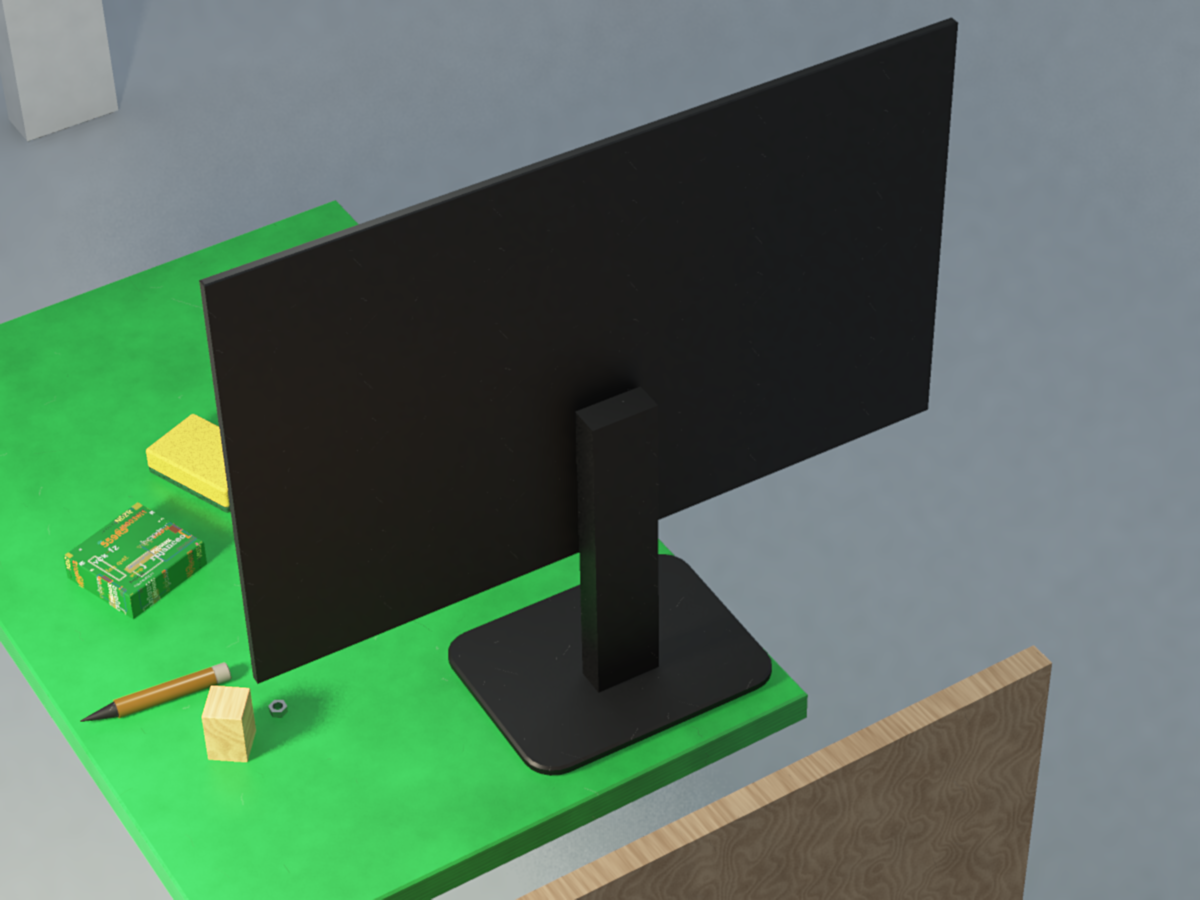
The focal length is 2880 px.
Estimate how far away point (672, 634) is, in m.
2.292
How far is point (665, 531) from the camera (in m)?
3.298
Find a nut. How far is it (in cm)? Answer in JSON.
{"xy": [278, 705], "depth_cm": 225.0}
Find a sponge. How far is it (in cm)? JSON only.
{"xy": [192, 461], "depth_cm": 243.4}
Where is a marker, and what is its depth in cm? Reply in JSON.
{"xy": [163, 693], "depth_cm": 224.8}
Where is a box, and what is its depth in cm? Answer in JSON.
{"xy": [135, 560], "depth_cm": 234.3}
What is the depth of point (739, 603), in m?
3.207
